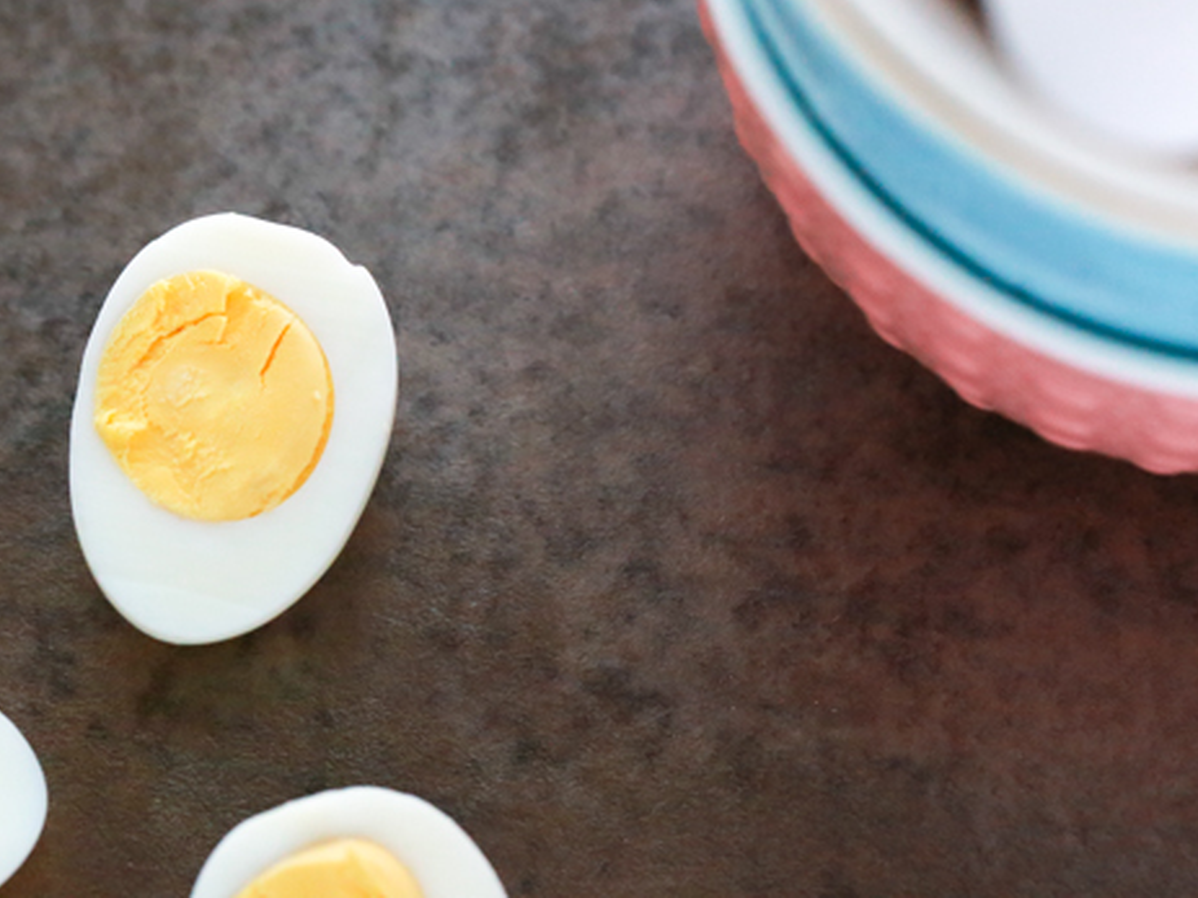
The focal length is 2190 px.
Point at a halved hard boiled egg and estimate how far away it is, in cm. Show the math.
Pixel: (226, 423)
Opposite edges: (169, 640), (283, 226)
Apparent size = sqrt((283 - 169)^2 + (640 - 226)^2) = 429 px
Actual size ≈ 5.6 cm
Distance = focal length * actual size / apparent size = 2190 * 5.6 / 429 = 28.6 cm
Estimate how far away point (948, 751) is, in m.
0.292
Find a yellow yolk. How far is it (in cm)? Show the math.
Pixel: (213, 397)
Opposite edges: (161, 283), (265, 511)
Apparent size = sqrt((265 - 161)^2 + (511 - 283)^2) = 251 px
Actual size ≈ 3.2 cm
Distance = focal length * actual size / apparent size = 2190 * 3.2 / 251 = 27.9 cm
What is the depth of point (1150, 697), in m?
0.291
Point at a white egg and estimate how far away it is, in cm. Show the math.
Pixel: (283, 536)
Opposite edges: (164, 640), (314, 236)
Apparent size = sqrt((314 - 164)^2 + (640 - 236)^2) = 431 px
Actual size ≈ 5.6 cm
Distance = focal length * actual size / apparent size = 2190 * 5.6 / 431 = 28.5 cm
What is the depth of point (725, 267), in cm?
31.1
